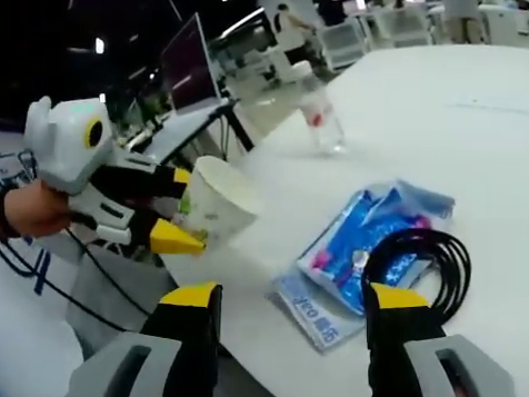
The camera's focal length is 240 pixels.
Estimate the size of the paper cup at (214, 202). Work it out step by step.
Actual span ≈ 6.2 cm
Opposite edges: (189, 182), (246, 227)
Span in pixels = √((246 - 189)² + (227 - 182)²) = 73 px
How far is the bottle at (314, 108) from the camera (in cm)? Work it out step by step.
Actual span ≈ 5.3 cm
Opposite edges: (302, 113), (330, 102)
Span in pixels = √((330 - 302)² + (113 - 102)²) = 30 px
Depth = focal length × actual span / span in pixels = 240 × 5.3 / 30 = 42.4 cm
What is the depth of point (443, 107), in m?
0.404
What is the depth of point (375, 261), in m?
0.213
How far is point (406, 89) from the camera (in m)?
0.536
